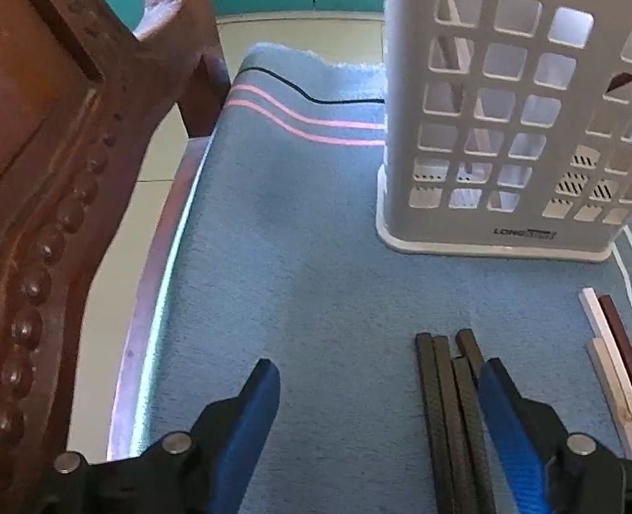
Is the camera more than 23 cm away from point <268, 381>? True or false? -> false
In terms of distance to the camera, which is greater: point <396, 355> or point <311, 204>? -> The more distant is point <311, 204>.
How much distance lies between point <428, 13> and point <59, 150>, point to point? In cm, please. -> Estimated: 12.9 cm.
